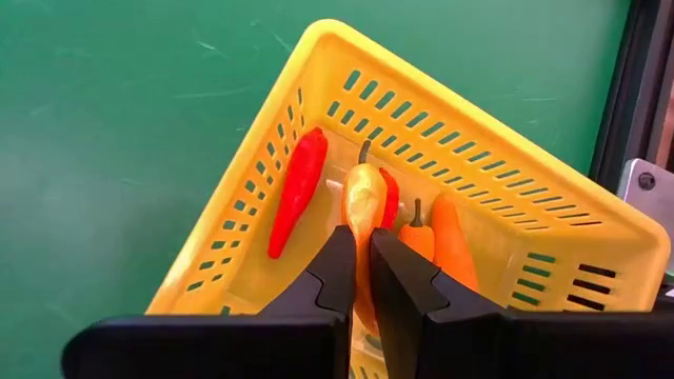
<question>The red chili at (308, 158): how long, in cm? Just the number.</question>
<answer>6</answer>
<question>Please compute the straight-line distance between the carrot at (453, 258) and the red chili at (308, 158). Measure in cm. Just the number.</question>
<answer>7</answer>
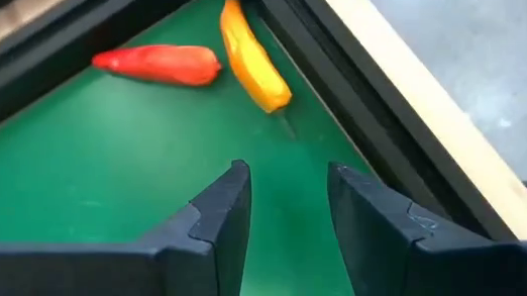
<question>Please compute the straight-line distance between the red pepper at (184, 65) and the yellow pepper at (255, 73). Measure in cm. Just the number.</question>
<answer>3</answer>
